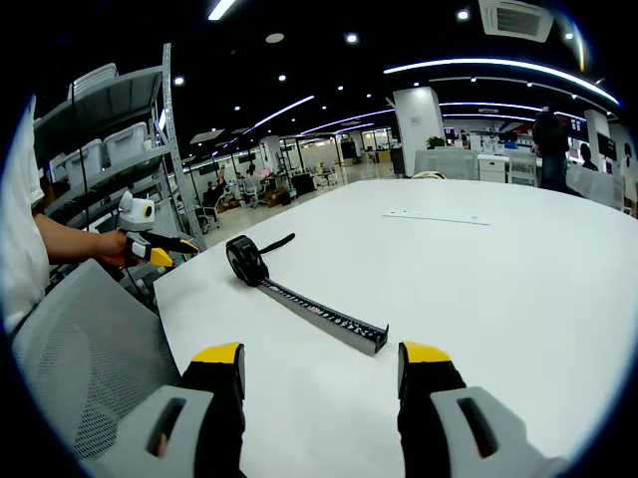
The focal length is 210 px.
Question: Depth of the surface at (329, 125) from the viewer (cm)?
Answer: It's 525.4 cm away.

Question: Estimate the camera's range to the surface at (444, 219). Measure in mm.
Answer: 455 mm or so.

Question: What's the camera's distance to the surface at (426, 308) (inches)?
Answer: Approximately 9.1 in.

